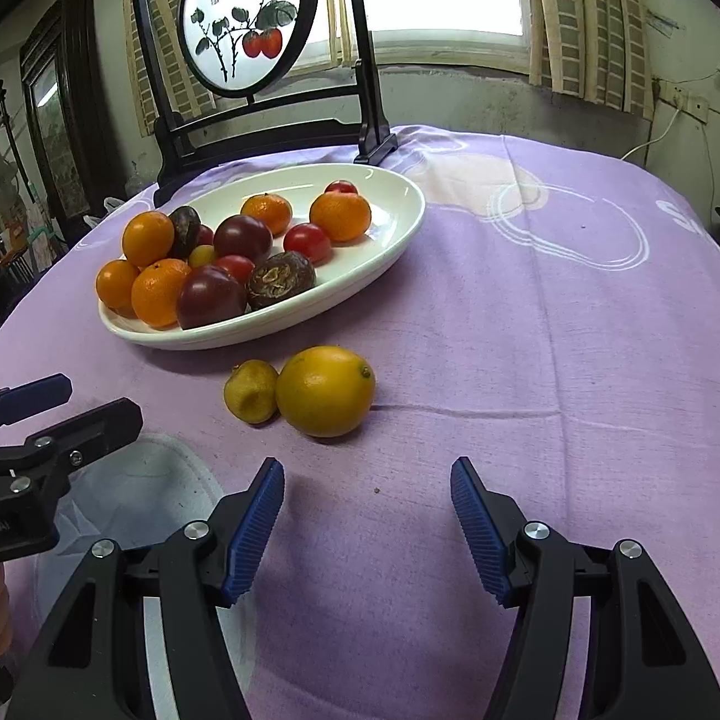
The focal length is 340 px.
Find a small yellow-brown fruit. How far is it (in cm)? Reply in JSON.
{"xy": [250, 390], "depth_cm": 14.0}
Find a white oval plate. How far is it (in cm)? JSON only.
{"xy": [394, 221], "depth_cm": 23.3}
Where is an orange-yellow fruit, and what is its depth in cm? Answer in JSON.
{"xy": [326, 390], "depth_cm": 12.4}
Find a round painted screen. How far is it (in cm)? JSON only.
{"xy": [266, 133], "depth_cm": 37.5}
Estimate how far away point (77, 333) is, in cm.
22.4
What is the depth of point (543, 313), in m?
0.175
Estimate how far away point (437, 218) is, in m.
0.250
